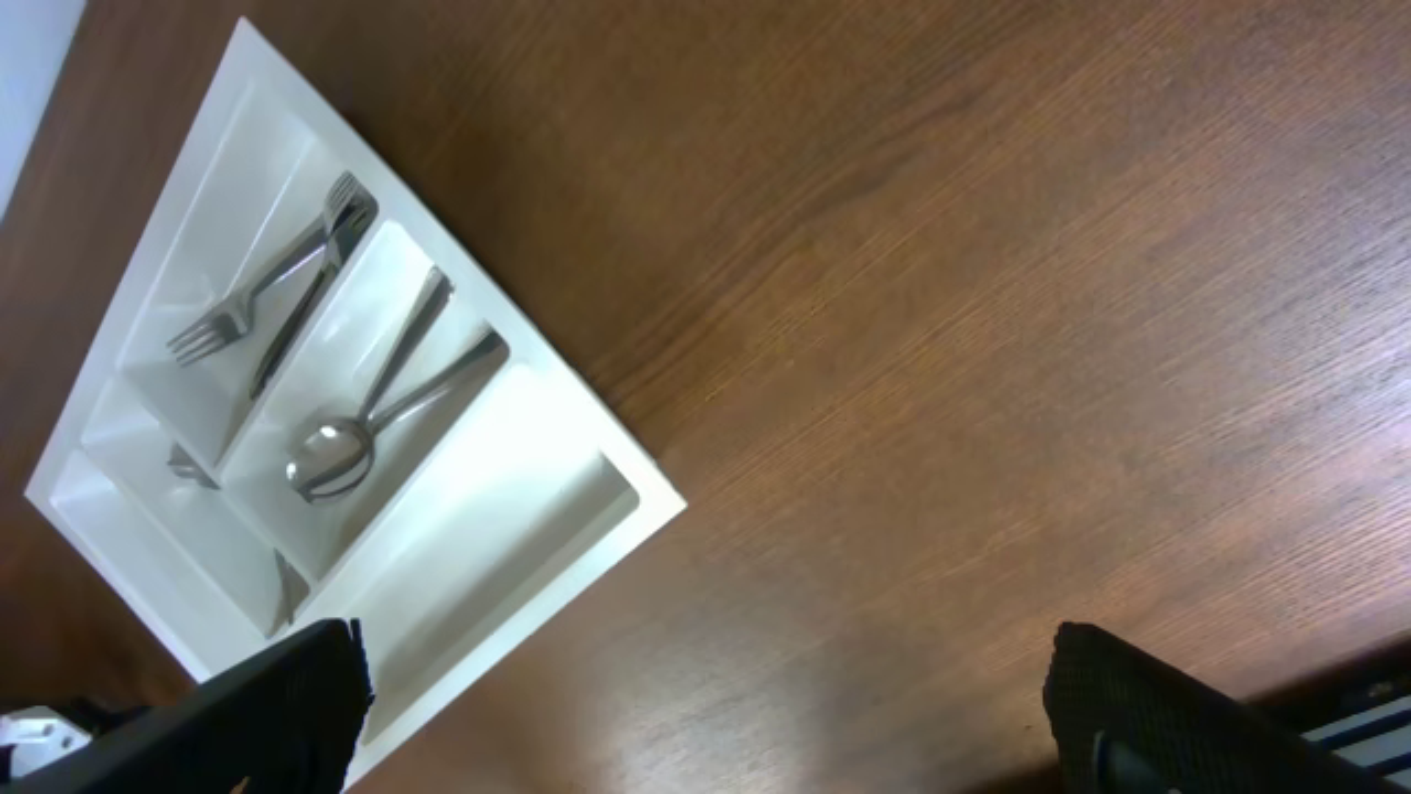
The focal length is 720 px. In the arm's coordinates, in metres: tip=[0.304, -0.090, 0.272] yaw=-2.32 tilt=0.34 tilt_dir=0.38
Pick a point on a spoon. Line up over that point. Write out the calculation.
Spoon: at (331, 466)
Where the gripper would land: (879, 312)
Error right in the image ≈ -0.337 m
Error up in the image ≈ -0.117 m
Image right, in the arm's axes = (cos(yaw), sin(yaw)) = (cos(-2.32), sin(-2.32)) = (-0.681, -0.732)
Image up, in the arm's axes = (-sin(yaw), cos(yaw)) = (0.732, -0.681)
Move = error right * image right + error up * image up = -0.337 * (-0.681, -0.732) + (-0.117) * (0.732, -0.681) = (0.144, 0.326) m
New position = tip + move = (0.304, -0.090) + (0.144, 0.326) = (0.448, 0.236) m
Distance to move = sqrt(0.144^2 + 0.326^2) = 0.356 m
Lined up before moving (within 0.02 m)? 0.356 >= 0.02, so no
